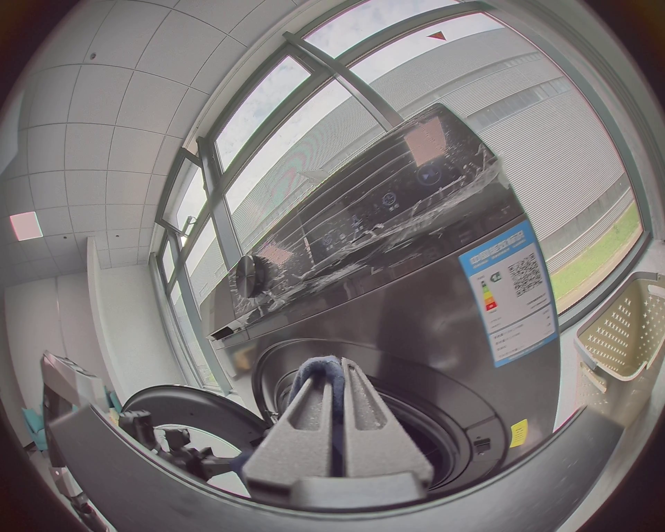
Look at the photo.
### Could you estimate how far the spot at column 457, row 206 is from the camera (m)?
Roughly 0.115 meters.

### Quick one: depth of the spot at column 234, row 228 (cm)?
Roughly 149.2 centimeters.

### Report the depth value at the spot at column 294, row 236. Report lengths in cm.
Roughly 19.8 centimeters.

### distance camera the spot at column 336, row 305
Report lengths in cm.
Roughly 18.1 centimeters.

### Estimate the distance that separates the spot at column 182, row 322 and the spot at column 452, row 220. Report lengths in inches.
Roughly 149.8 inches.

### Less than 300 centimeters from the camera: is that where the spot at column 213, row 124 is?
Yes.

